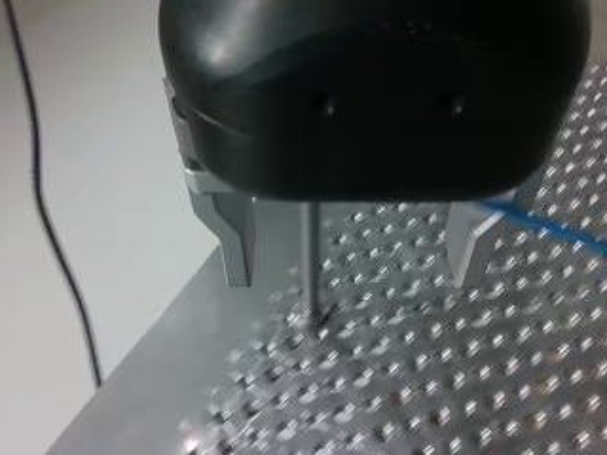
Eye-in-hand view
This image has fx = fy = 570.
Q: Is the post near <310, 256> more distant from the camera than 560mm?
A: No.
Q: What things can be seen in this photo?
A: Gripper with two fingers, metal surface with holes, upright rod, black cable, blue cable or strip
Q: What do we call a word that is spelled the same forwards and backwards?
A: A word that reads the same in both directions is called a palindrome.
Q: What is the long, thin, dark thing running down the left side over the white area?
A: A cable
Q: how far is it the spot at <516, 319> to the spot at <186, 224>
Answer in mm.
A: The spot at <516, 319> and the spot at <186, 224> sit about 204mm from each other.
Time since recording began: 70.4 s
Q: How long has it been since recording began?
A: 70.4 s
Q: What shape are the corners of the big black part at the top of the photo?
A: Rounded
